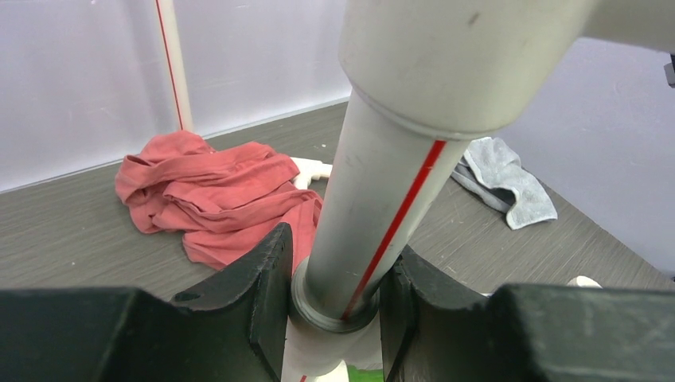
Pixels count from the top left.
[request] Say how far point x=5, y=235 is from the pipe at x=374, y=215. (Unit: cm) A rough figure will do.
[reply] 55 cm
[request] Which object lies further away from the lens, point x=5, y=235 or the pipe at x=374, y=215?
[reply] point x=5, y=235
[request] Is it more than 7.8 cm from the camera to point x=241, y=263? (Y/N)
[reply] Y
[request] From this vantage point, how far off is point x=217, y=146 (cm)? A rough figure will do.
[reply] 61 cm
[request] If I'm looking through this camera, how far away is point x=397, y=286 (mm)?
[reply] 85 mm
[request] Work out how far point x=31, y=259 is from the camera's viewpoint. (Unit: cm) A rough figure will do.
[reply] 42 cm
